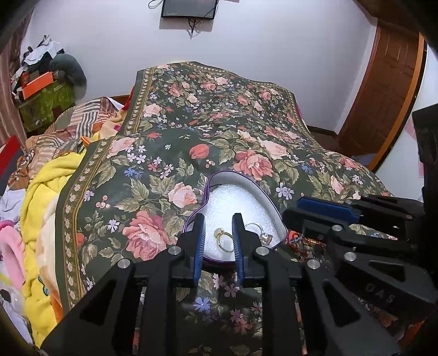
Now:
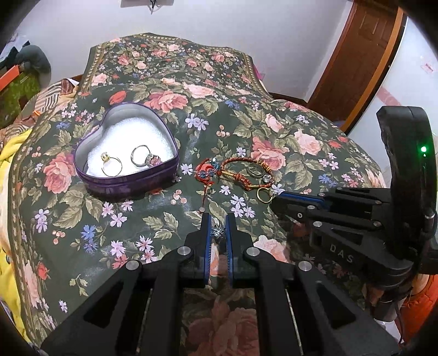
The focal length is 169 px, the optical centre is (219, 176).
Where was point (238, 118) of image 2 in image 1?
[312, 183]
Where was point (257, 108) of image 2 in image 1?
[324, 170]
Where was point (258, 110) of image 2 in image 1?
[325, 173]
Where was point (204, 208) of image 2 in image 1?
hidden
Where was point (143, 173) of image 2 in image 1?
hidden
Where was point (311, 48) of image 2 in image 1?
[342, 78]
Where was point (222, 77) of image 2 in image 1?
[271, 117]
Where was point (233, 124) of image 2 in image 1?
[309, 190]
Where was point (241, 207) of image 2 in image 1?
hidden
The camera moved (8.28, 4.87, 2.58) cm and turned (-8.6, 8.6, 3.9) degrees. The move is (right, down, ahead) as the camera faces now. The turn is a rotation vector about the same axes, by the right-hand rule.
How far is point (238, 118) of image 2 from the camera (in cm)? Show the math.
Match in image 1: (312, 183)
Lens distortion: too large to triangulate
Depth ≈ 23.1 cm
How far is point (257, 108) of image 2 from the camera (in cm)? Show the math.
Match in image 1: (324, 170)
Lens distortion: too large to triangulate
Depth ≈ 25.6 cm
